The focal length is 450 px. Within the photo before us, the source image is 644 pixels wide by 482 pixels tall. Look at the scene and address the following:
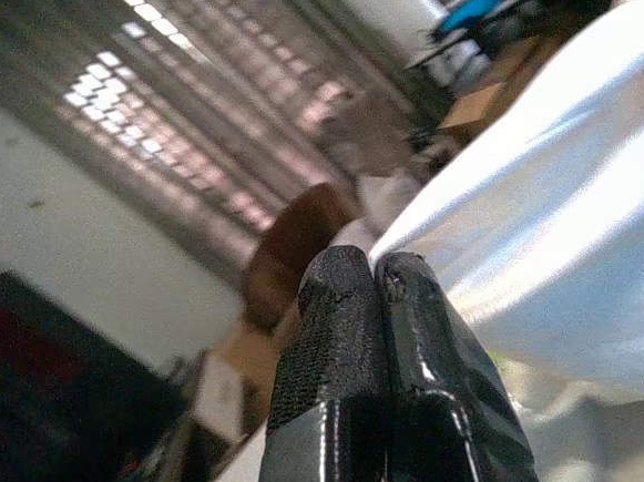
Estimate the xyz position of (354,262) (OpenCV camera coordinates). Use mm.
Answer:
(6, 4, 86)

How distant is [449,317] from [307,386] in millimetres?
24

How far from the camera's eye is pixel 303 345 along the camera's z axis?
65 millimetres

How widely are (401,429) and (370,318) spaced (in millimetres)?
17

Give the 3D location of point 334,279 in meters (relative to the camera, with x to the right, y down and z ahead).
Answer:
(0.002, 0.007, 0.080)

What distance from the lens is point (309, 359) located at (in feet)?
0.203

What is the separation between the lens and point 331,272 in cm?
8.3

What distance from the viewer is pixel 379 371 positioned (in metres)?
0.062

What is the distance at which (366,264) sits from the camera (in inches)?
3.48

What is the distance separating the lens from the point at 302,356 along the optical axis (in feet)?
0.206

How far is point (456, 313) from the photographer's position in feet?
0.242

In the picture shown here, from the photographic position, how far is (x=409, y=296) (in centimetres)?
6.9

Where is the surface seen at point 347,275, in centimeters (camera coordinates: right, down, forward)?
(0.5, 0.6, 8.0)

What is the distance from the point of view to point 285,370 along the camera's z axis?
2.51 inches

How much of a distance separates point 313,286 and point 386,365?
0.079ft
